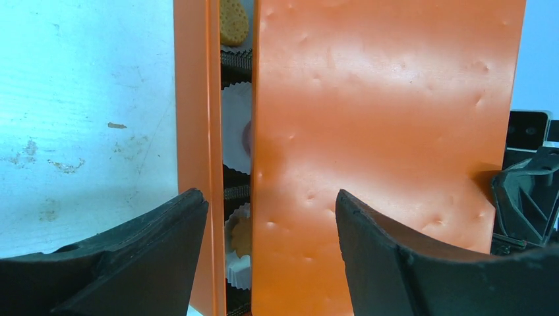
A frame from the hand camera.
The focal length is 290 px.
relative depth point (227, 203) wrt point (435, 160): 5.3 cm.
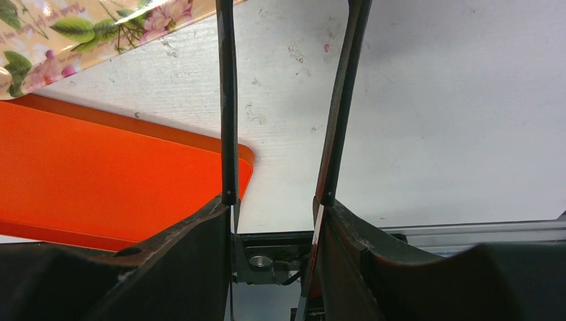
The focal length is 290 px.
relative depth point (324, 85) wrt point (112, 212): -10.8 cm.
